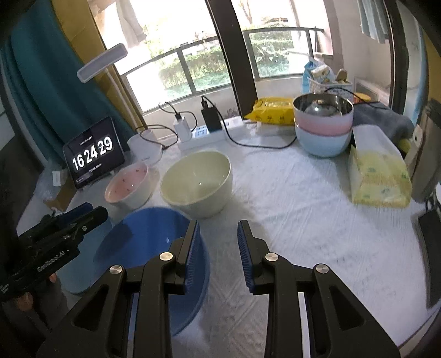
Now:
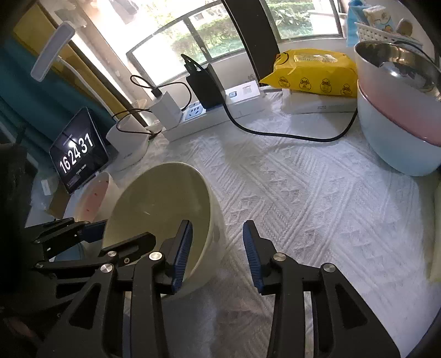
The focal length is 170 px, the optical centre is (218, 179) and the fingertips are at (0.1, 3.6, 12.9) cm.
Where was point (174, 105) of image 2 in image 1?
[187, 127]
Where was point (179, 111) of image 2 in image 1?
[190, 131]
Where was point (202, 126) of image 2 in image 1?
[205, 142]
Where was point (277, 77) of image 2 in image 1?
[254, 115]
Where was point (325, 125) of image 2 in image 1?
[280, 140]
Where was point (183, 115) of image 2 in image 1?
[193, 134]
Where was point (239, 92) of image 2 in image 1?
[230, 123]
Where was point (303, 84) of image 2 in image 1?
[269, 119]
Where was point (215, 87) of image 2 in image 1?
[217, 118]
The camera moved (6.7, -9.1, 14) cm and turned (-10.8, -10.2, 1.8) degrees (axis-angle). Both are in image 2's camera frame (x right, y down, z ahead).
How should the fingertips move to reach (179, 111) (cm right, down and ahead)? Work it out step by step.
Match in image 1: (190, 131)
Lens distortion: small
Corrected for the turn = (190, 131) rotated by (10.8, 10.2, -1.8) degrees = (218, 95)
Parallax in x = 218 - 179 = 39 px
Pixels from centre = 218 - 218 = 0 px
Depth = (focal length * move right - pixels from centre * move ahead) / parallax = (170 * 6.7 - 0 * 14) / 39 = (1139 - 0) / 39 = 1139 / 39 = 29.2 cm
Right of the camera: about -7.2 cm
Down from the camera: about -12.8 cm
From the fingertips = (right, down, depth) - fingertips = (-7.2, -12.8, 29.2) - (0.1, 3.6, 12.9) = (-7.3, -16.4, 16.3) cm
Between the fingers? no
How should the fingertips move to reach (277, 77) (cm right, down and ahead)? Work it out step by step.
Match in image 1: (254, 115)
Lens distortion: too large to triangulate
Estimated depth: about 18.8 cm
Right of the camera: about 7.9 cm
Down from the camera: about -13.8 cm
From the fingertips = (right, down, depth) - fingertips = (7.9, -13.8, 18.8) - (0.1, 3.6, 12.9) = (7.8, -17.4, 5.9) cm
Between the fingers? no
